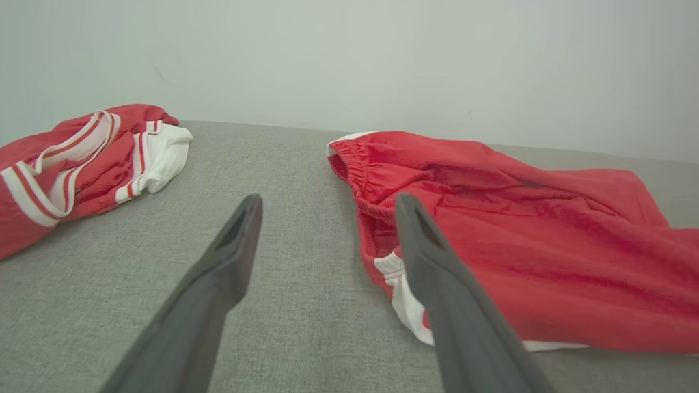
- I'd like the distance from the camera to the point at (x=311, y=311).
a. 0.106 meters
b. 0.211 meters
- b.
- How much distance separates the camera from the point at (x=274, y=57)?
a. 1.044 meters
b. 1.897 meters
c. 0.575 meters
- c.
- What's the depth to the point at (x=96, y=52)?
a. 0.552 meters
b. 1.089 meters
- a.
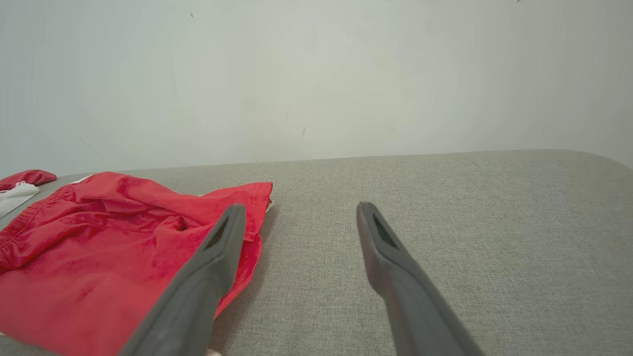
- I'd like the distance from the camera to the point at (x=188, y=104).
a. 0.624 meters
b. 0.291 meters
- a.
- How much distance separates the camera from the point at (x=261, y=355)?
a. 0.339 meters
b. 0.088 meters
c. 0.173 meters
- c.
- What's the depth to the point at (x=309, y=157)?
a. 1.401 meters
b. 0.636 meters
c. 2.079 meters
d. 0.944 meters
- b.
